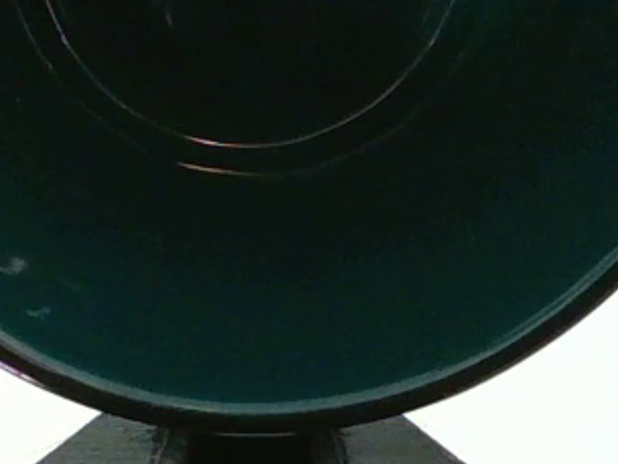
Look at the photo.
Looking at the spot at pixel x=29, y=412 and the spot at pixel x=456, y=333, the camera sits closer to the spot at pixel x=456, y=333.
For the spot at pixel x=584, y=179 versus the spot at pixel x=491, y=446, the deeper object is the spot at pixel x=491, y=446.
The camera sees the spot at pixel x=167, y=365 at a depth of 0.100 m.
